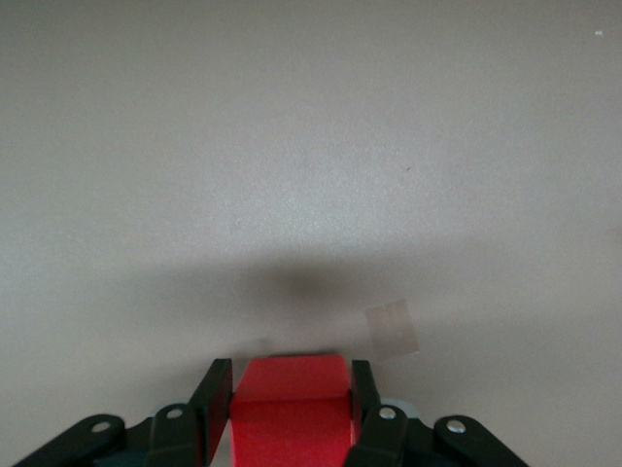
From the camera's viewpoint, the closer of point x=24, y=272 and the red block at x=292, y=409 is the red block at x=292, y=409.
Point x=341, y=396 has a depth from the camera of 6 inches.
The distance of the red block at x=292, y=409 from point x=431, y=206 is about 5 inches.
In this image, the depth of point x=594, y=68 is roughly 8 inches.
Point x=465, y=279 is at a depth of 8 inches.
